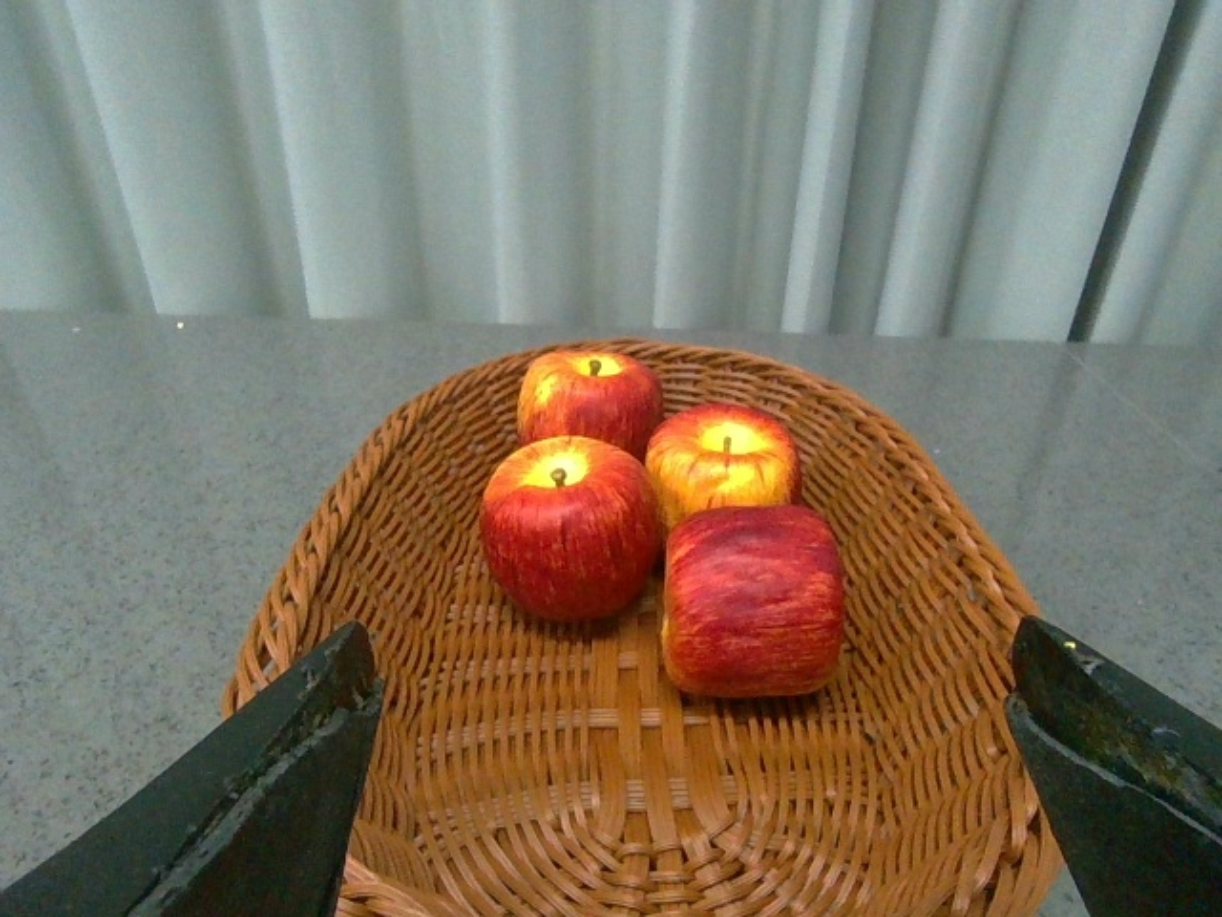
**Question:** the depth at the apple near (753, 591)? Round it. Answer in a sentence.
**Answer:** The camera sees the apple near (753, 591) at a depth of 25 centimeters.

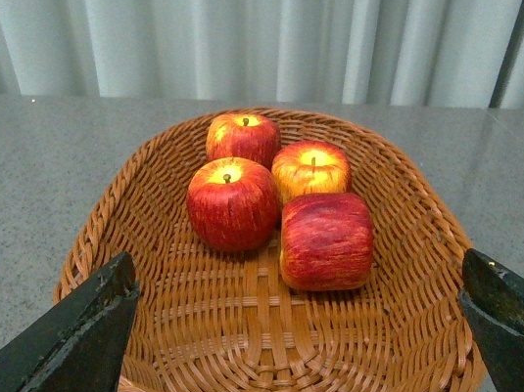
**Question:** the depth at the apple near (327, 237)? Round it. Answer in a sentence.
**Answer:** The camera sees the apple near (327, 237) at a depth of 24 centimeters.

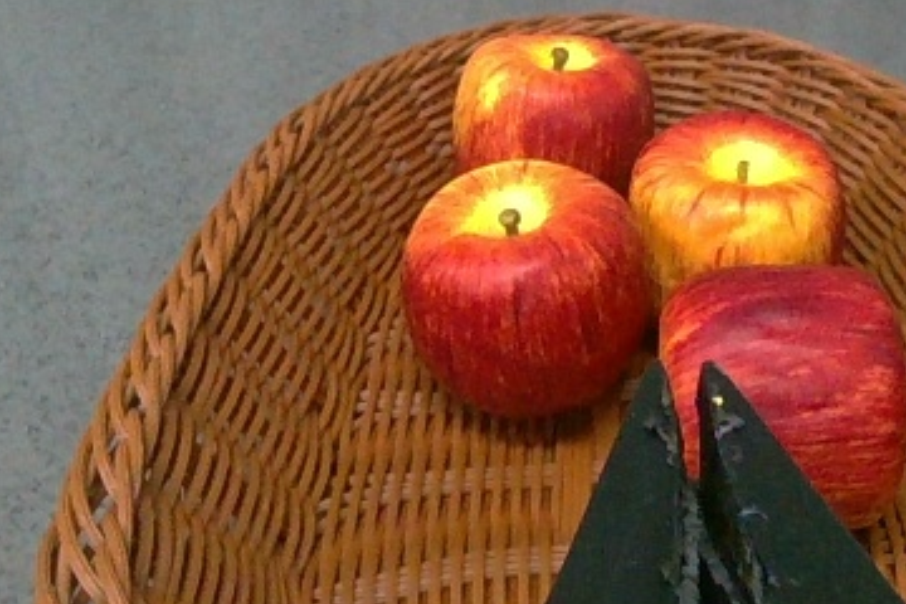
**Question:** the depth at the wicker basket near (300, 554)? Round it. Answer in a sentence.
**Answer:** The camera sees the wicker basket near (300, 554) at a depth of 25 centimeters.

